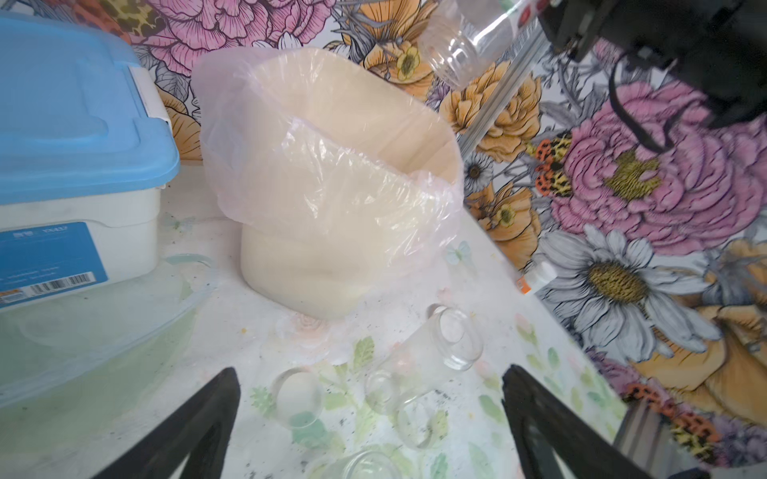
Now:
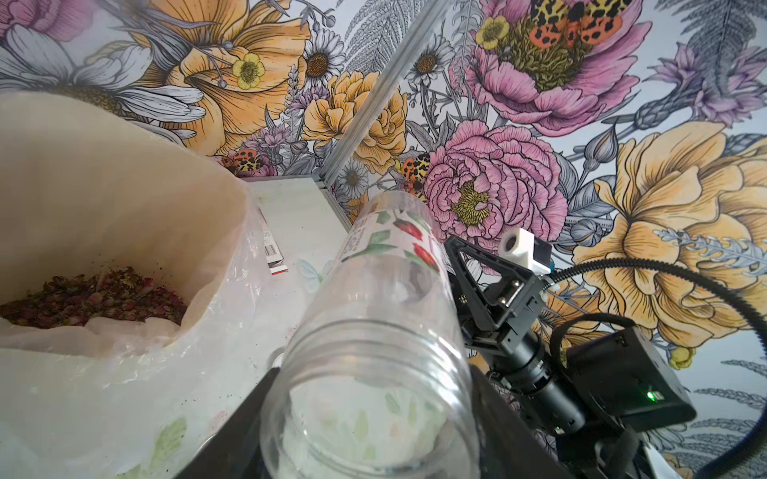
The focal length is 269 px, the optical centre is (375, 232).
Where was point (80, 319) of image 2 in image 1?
hidden
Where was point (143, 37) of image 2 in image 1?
[348, 37]
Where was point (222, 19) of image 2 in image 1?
[400, 17]
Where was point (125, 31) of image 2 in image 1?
[339, 33]
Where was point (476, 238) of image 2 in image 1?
[642, 214]
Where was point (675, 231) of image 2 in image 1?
out of view
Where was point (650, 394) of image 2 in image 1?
moved
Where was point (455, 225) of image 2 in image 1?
[610, 202]
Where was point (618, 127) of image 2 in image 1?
out of view
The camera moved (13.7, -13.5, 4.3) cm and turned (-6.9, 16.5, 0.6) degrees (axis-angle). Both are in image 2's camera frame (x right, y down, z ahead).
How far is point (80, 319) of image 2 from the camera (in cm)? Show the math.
Match in image 1: hidden, so can't triangulate
Estimated depth ≈ 32.3 cm
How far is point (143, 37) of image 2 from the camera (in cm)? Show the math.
Match in image 1: (348, 37)
Lens distortion: small, but non-square pixels can throw off triangulation
Estimated depth ≈ 37.1 cm
